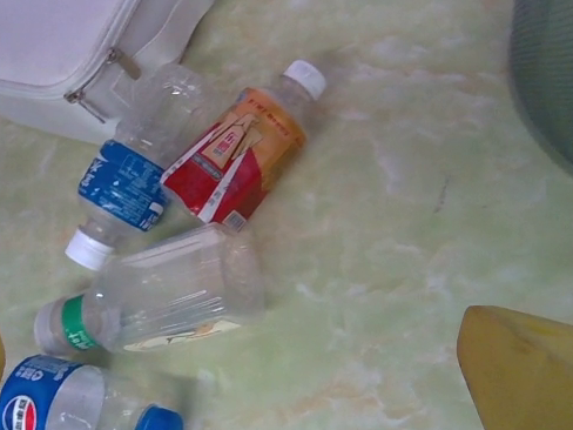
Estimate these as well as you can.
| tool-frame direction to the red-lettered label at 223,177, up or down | Down. |
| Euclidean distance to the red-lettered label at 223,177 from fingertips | 20 cm. |
